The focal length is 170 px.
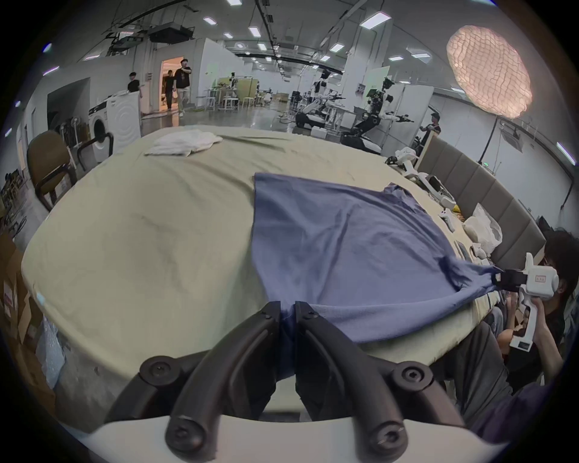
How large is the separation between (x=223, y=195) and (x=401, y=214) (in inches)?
19.26

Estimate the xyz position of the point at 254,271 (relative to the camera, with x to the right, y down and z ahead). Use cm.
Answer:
(-5.3, 5.8, 24.6)

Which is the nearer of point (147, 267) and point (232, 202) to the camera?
point (147, 267)

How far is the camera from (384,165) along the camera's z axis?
88.7 centimetres

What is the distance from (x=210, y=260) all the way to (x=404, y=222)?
48.5cm

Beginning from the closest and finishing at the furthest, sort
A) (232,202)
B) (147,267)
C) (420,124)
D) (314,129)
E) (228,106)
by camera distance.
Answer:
(147,267) < (232,202) < (420,124) < (314,129) < (228,106)

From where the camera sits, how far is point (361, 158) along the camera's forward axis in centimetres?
84.9

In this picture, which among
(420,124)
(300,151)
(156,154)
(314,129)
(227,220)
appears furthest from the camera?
(314,129)

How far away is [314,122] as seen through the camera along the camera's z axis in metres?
3.33

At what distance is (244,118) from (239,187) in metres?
4.29

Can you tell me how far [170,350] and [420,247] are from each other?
1.734 ft

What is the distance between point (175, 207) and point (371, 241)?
0.41 m

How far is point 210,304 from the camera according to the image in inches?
7.72

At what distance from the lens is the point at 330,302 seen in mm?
225

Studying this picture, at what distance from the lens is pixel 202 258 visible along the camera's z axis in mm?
241

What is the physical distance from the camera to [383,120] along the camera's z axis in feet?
9.70

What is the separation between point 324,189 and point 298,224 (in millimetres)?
177

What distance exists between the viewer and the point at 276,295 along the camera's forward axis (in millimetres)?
219

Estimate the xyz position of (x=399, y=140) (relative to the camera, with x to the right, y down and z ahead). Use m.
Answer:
(2.071, -1.734, 2.485)

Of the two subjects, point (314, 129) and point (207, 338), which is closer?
point (207, 338)

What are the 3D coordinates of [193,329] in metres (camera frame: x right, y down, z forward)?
(-0.119, 0.121, 0.167)

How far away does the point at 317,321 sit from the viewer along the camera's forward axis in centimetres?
7.9

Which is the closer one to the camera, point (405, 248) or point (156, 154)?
point (405, 248)
